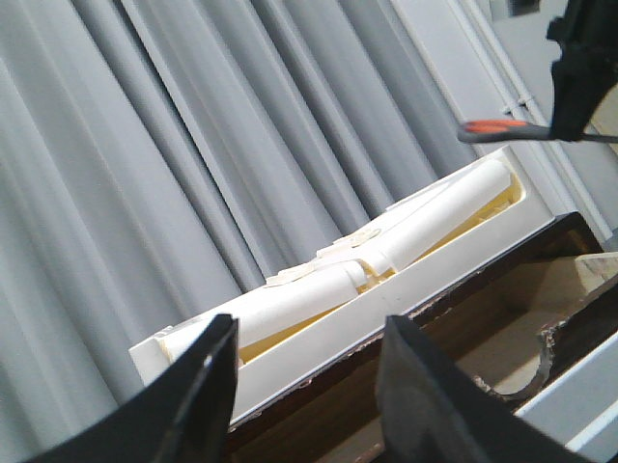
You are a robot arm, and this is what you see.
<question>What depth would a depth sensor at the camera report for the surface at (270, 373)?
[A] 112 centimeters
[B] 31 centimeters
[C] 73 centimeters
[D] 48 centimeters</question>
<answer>[B]</answer>
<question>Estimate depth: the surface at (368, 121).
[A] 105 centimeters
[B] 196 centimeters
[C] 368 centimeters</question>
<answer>[A]</answer>
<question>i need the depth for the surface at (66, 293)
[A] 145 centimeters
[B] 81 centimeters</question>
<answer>[B]</answer>
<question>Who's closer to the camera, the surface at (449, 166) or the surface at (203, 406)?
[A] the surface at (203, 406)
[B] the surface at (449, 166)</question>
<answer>[A]</answer>
